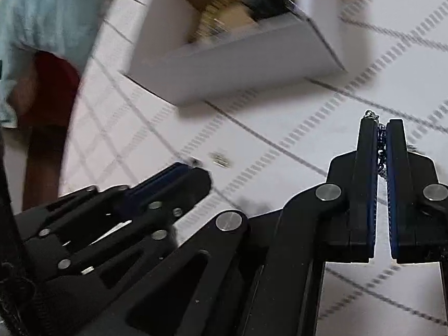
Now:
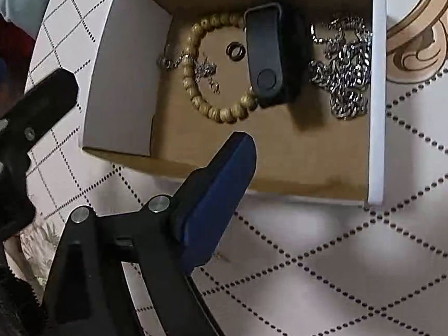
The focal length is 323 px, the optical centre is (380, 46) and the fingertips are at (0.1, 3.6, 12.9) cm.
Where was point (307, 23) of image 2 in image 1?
out of view
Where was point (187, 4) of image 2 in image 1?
out of view
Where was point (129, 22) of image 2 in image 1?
[164, 4]
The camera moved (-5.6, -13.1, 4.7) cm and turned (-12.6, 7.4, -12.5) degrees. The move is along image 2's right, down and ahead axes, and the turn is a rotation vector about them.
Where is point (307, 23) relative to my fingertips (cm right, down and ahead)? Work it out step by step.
Match in image 1: out of view, so can't triangulate
Depth ≈ 21.5 cm
Right of the camera ≈ -5.0 cm
Down from the camera ≈ -1.6 cm
From the fingertips = (right, down, depth) − fingertips = (-5.0, -1.6, 21.5) − (0.1, 3.6, 12.9) = (-5.1, -5.2, 8.6) cm
If I closed now, would that point be between the fingertips? no
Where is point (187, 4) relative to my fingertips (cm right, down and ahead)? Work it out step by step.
Match in image 1: out of view, so can't triangulate
Depth ≈ 20.6 cm
Right of the camera ≈ -14.2 cm
Down from the camera ≈ -3.1 cm
From the fingertips = (right, down, depth) − fingertips = (-14.2, -3.1, 20.6) − (0.1, 3.6, 12.9) = (-14.3, -6.7, 7.7) cm
If I closed now, would that point be between the fingertips? no
